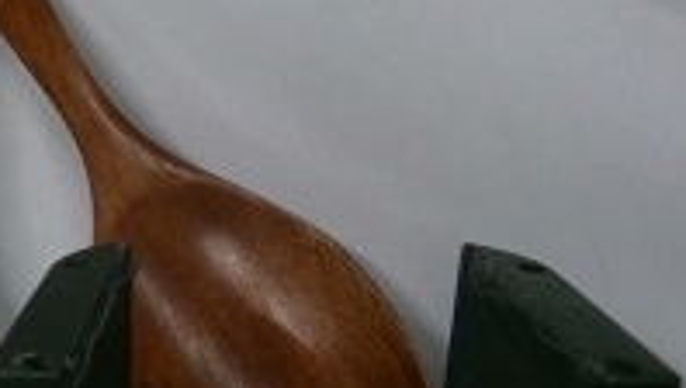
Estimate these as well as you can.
[request] What depth would a depth sensor at the camera report for the point at (424, 84) (mm)? Digits only.
[reply] 136
[request] distance camera the wooden spoon located at (275, 382)
(in mm) Digits only.
[reply] 87
[request] How much distance separates the camera from the point at (642, 251) (mm)? Digits only.
[reply] 124
[request] the depth at the point at (594, 247) (mm)? Digits only.
[reply] 124
[request] camera to the point at (521, 74) distance pls
(in mm) Digits only.
[reply] 138
